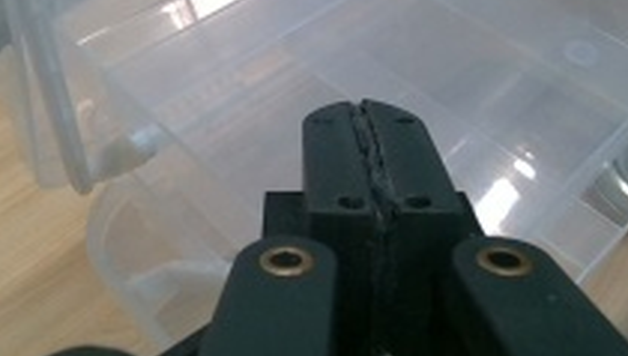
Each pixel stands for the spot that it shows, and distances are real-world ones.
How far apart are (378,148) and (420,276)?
0.024 meters

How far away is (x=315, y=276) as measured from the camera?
0.072m

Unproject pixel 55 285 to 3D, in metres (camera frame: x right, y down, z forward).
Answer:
(-0.135, 0.056, 0.340)

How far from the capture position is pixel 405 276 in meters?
0.084

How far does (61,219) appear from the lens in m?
0.366

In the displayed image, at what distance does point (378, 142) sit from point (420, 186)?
0.053 ft

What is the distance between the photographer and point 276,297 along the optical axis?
0.223 feet

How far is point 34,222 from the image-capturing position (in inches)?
14.29

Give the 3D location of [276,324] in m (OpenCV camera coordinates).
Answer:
(-0.004, 0.014, 0.064)

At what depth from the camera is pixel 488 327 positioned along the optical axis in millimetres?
64

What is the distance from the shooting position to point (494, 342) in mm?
63

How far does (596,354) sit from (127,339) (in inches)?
11.69

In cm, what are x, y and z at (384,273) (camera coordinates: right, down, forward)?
(0.9, 1.2, 8.5)

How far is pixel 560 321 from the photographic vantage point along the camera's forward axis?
0.064 meters

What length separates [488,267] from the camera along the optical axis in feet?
0.240
